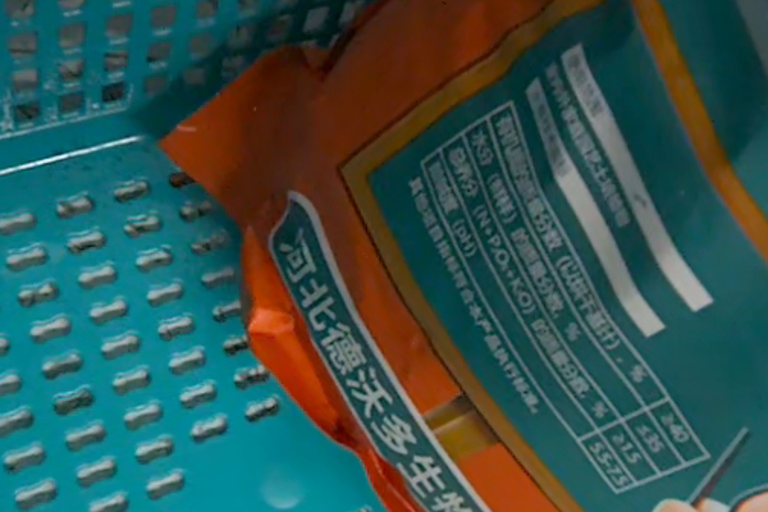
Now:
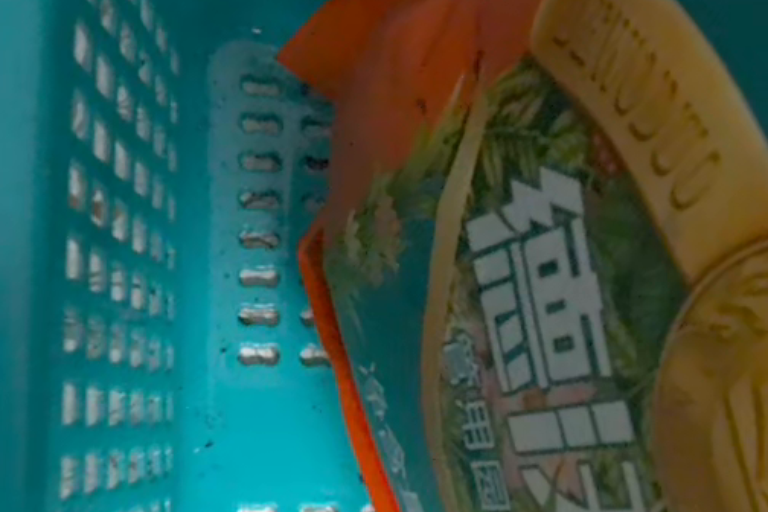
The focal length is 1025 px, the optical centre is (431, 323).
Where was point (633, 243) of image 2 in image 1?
moved
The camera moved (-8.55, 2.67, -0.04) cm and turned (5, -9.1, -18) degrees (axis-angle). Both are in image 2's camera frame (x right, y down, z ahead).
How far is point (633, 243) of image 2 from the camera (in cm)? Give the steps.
In image 1: it moved, so can't triangulate
Depth by eye ≈ 13.8 cm
